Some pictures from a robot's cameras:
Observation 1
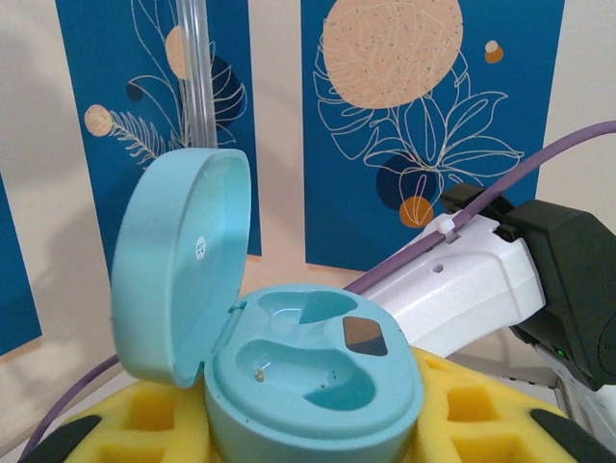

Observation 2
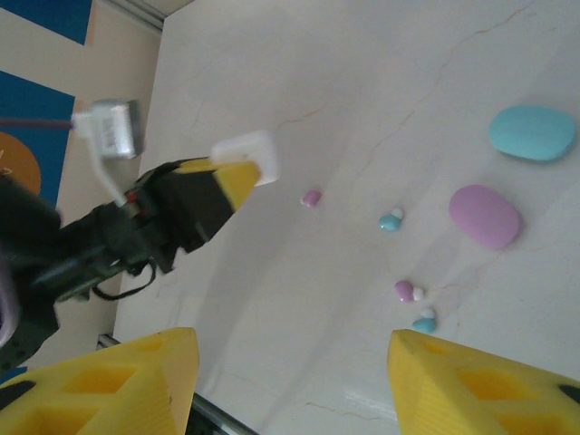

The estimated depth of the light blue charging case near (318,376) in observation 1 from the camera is 7.1 centimeters.
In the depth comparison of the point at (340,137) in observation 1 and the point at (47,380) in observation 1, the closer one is the point at (47,380) in observation 1.
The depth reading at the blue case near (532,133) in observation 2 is 27.8 centimeters.
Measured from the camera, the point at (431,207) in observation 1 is 68.6 centimeters away.
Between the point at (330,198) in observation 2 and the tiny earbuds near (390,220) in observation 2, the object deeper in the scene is the point at (330,198) in observation 2.
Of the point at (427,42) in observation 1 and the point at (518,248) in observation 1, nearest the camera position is the point at (518,248) in observation 1.
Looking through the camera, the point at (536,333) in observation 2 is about 27.9 centimeters away.
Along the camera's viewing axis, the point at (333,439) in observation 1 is 5.4 centimeters out.
